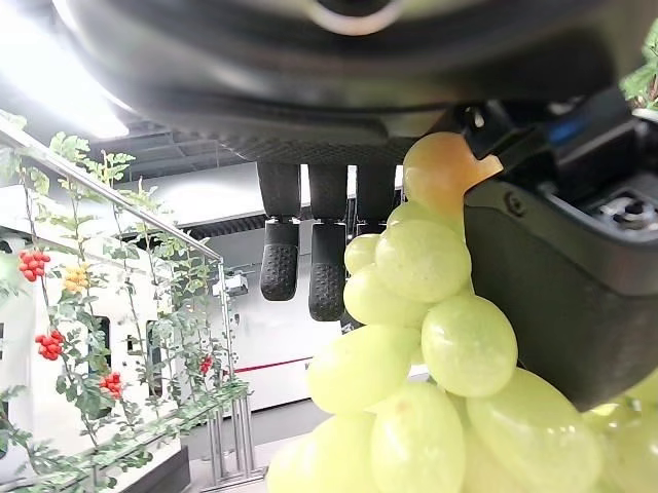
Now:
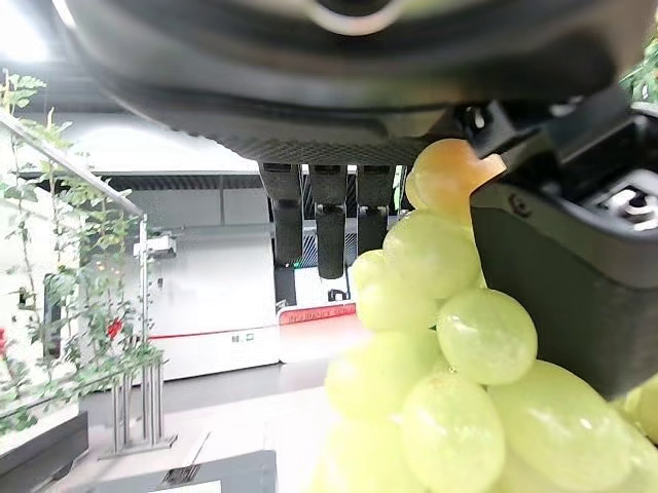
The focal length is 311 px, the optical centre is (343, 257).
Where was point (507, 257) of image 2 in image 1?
on the gripper
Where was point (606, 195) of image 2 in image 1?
moved
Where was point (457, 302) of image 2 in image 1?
moved
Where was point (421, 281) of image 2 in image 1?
moved
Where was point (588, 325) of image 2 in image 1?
on the gripper
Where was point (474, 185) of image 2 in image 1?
moved
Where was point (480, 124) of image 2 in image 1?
on the gripper
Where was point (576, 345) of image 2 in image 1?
on the gripper
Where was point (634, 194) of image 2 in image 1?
moved
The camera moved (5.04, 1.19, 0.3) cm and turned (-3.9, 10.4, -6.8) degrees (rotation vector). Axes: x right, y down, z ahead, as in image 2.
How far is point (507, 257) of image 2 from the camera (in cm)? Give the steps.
Same point in image 1: it moves with the camera, so can't triangulate
Estimated depth: about 7.0 cm
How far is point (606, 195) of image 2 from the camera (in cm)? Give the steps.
Same point in image 1: it moved, so can't triangulate
Estimated depth: about 5.6 cm
